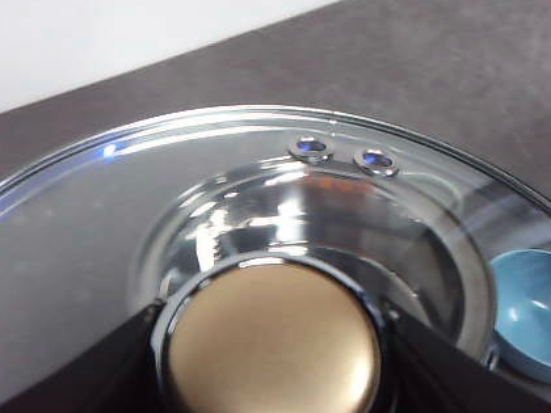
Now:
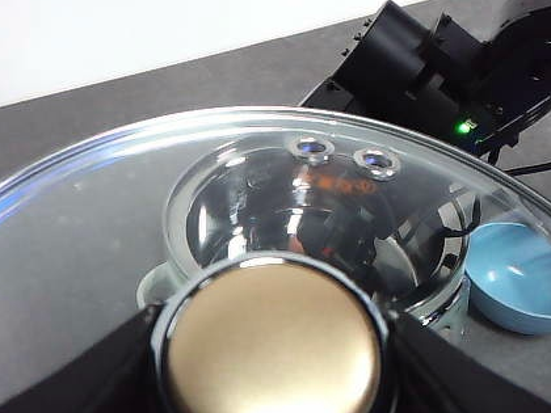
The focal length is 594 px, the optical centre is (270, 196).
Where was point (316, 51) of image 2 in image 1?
[295, 44]
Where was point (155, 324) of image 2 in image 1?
on the gripper
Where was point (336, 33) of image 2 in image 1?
[314, 21]
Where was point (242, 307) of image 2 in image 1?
moved
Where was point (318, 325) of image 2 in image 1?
moved
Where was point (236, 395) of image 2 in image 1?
moved
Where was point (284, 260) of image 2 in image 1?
moved
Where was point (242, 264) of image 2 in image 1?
moved
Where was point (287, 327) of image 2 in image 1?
moved
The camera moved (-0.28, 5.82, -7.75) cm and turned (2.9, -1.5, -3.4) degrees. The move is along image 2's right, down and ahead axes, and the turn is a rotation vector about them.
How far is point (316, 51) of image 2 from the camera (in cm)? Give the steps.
Same point in image 1: (295, 44)
Lens distortion: small
Corrected for the turn = (295, 44) rotated by (-2.9, 1.5, 3.4) degrees = (318, 78)
Disparity in y = 78 - 51 = 27 px
Pixels from centre = 78 - 196 = -118 px
Depth = (focal length * move down - pixels from centre * move ahead) / disparity = (594 * 5.82 - (-118) * (-7.75)) / 27 = (3457.08 - 914.5) / 27 = 2542.58 / 27 = 94.2 cm
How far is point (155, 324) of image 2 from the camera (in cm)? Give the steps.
Same point in image 1: it moves with the camera, so can't triangulate
Depth: about 11.3 cm
